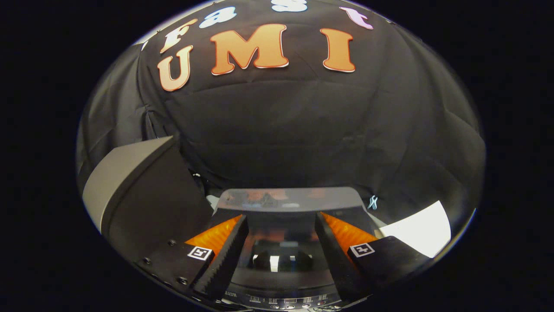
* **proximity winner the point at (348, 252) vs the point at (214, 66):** the point at (348, 252)
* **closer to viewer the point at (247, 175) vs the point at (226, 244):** the point at (226, 244)
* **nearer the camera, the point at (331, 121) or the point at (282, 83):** the point at (282, 83)
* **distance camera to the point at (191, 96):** 0.628m
